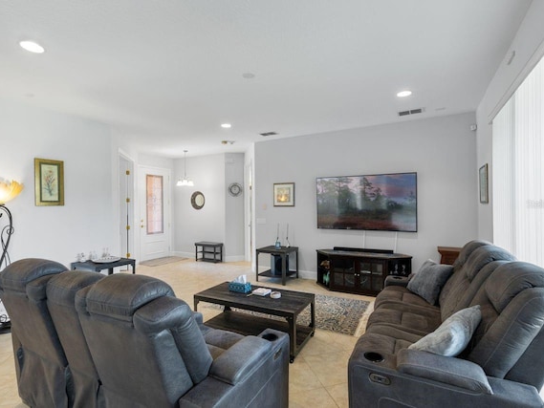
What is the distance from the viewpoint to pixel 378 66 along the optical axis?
2907 millimetres

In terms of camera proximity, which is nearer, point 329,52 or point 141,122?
point 329,52

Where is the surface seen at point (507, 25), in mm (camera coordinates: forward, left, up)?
(2301, -1750, 1332)

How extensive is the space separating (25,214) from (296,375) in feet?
12.3

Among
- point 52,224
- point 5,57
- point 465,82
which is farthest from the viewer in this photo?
point 52,224

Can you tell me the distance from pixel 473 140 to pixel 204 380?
15.7ft

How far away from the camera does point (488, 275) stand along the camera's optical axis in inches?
81.5

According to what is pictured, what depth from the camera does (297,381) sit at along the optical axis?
8.04 ft

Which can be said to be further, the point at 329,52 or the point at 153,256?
the point at 153,256

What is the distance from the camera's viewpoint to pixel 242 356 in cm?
155

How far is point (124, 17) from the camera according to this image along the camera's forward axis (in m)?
2.07

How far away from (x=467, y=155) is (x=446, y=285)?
2525 mm

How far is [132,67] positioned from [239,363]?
8.88 ft

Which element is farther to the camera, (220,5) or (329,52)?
(329,52)

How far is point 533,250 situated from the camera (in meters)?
2.24

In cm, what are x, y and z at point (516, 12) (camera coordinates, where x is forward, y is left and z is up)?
(215, -170, 133)

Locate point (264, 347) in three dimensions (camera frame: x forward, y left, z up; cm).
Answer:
(170, 4, -80)

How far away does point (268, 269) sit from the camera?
6183mm

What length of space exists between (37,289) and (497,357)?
2.38 metres

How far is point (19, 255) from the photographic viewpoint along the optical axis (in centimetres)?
369

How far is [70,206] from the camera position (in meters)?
4.23

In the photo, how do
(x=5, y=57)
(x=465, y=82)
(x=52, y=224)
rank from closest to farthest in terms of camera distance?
(x=5, y=57) < (x=465, y=82) < (x=52, y=224)

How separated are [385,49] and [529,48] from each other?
3.15 ft
